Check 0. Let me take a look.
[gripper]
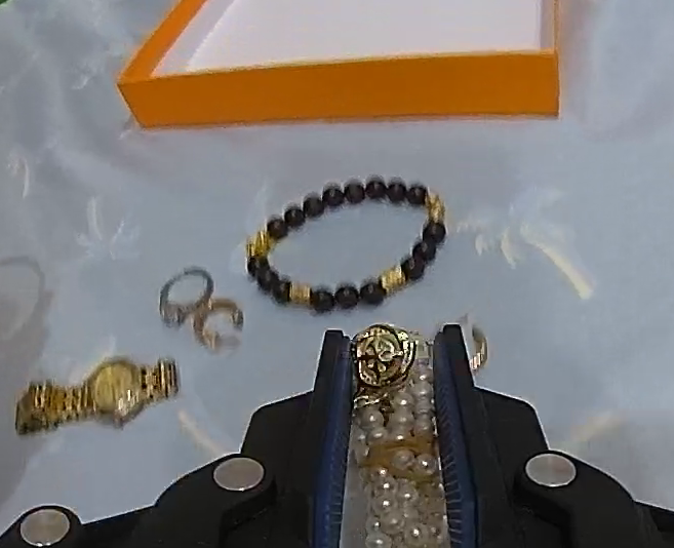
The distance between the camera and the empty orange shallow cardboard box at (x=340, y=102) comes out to 260 millimeters.
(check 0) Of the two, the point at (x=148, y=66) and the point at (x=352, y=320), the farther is the point at (x=148, y=66).
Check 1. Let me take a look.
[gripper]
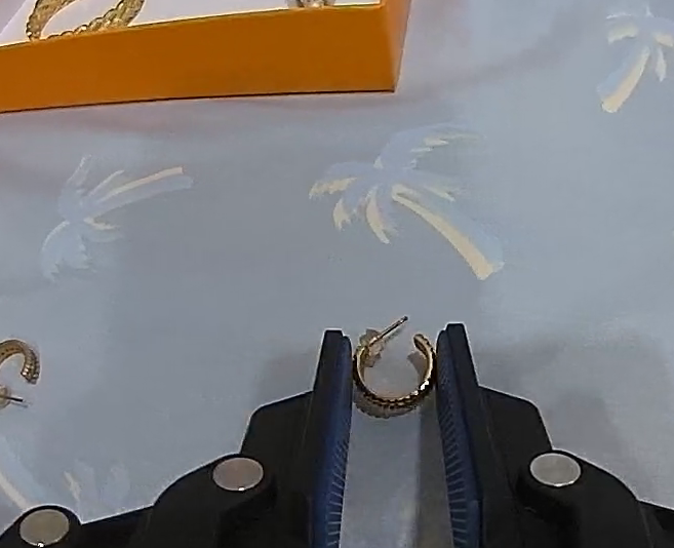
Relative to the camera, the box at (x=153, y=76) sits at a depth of 194 millimeters.
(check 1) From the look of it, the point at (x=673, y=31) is 176 millimeters from the camera.
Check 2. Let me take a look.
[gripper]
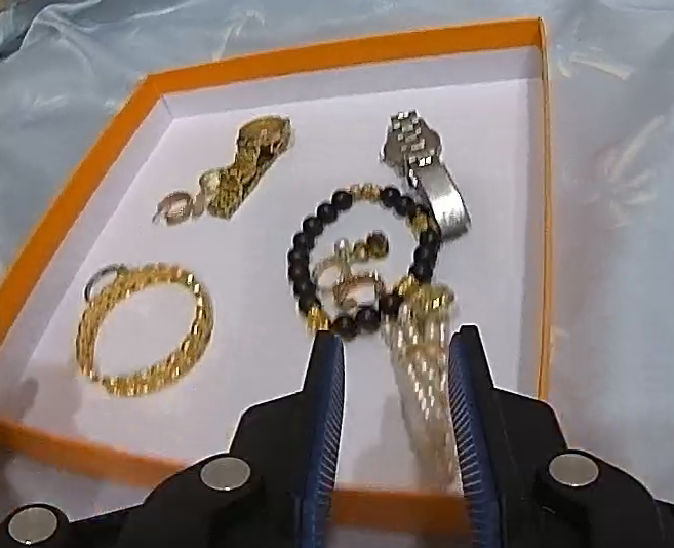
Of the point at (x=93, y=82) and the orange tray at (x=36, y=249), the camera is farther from the point at (x=93, y=82).
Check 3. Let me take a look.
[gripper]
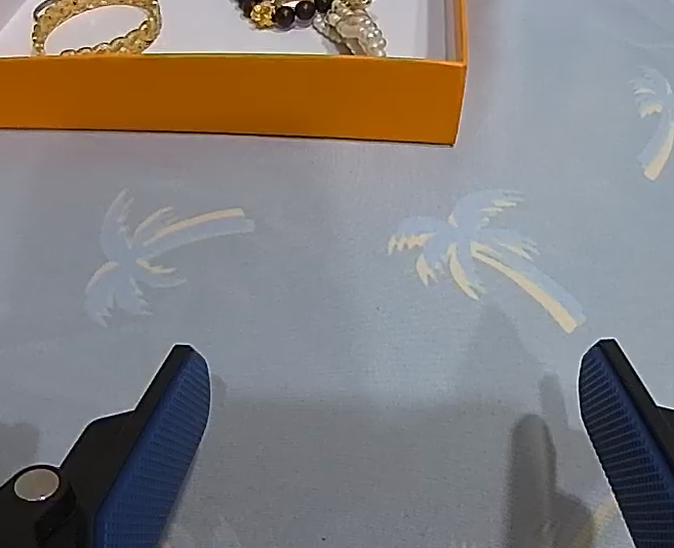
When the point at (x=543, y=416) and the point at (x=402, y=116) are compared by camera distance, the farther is the point at (x=402, y=116).
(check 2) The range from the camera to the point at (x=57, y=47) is 427 millimeters.
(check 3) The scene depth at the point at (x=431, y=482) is 131 millimeters.
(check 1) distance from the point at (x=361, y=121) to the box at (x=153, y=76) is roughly 72 millimeters
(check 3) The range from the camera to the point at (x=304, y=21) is 238 millimeters.
